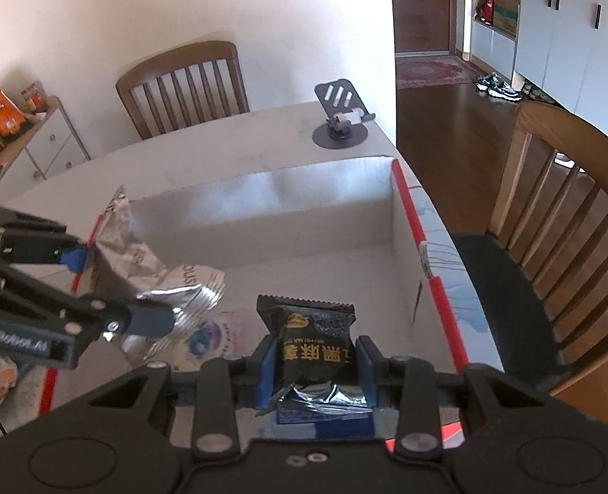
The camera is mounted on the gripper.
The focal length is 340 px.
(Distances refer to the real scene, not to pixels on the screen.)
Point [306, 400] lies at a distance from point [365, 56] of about 127.4 cm.
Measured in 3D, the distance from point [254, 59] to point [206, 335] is 110.8 cm.
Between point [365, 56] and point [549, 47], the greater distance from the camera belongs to point [549, 47].
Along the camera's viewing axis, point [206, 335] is 26.5 cm out.
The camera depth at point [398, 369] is 9.8 cm.
